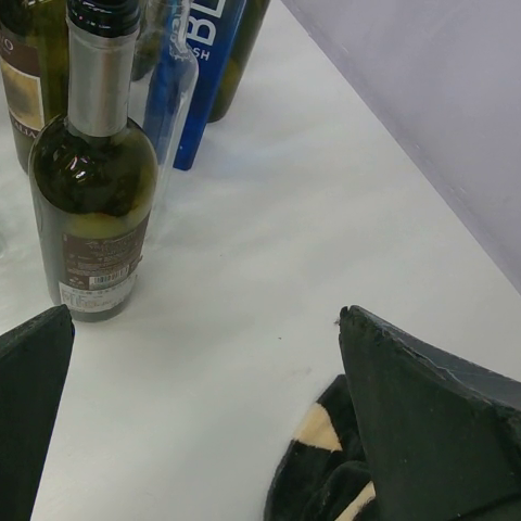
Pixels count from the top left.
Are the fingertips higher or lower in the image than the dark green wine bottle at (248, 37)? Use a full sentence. In the image, the fingertips appear lower than the dark green wine bottle at (248, 37).
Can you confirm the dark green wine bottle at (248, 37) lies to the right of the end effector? Yes.
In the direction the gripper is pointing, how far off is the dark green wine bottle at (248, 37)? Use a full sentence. The along-axis distance from the fingertips to the dark green wine bottle at (248, 37) works out to 38.6 centimetres.
